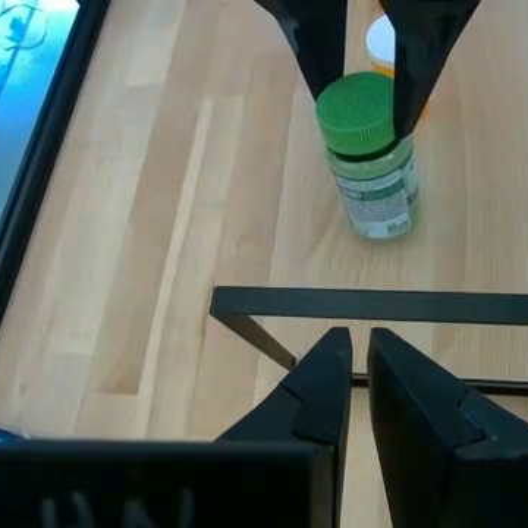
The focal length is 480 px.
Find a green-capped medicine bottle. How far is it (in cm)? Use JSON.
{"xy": [373, 166], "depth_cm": 24.9}
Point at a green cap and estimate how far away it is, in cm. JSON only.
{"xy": [357, 100], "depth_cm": 23.7}
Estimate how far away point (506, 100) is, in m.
0.35
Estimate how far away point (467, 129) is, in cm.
34.8
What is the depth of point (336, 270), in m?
0.33
